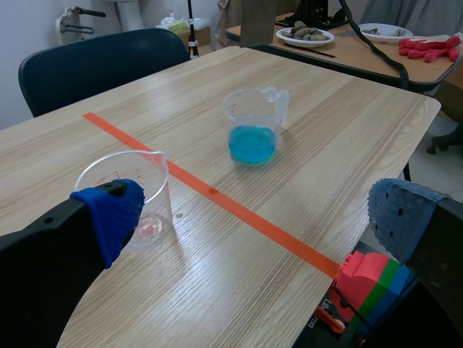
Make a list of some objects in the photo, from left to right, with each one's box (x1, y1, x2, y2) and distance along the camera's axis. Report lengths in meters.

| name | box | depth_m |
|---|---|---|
| dark blue chair | [19, 28, 190, 117] | 0.616 |
| measuring cup | [75, 150, 172, 252] | 0.328 |
| orange tape strip | [83, 112, 339, 278] | 0.339 |
| cardboard box | [177, 27, 211, 47] | 2.331 |
| cardboard box | [198, 46, 213, 57] | 2.313 |
| measuring cup | [223, 86, 289, 163] | 0.391 |
| white plate | [276, 28, 334, 48] | 0.832 |
| white plate | [359, 23, 413, 43] | 0.954 |

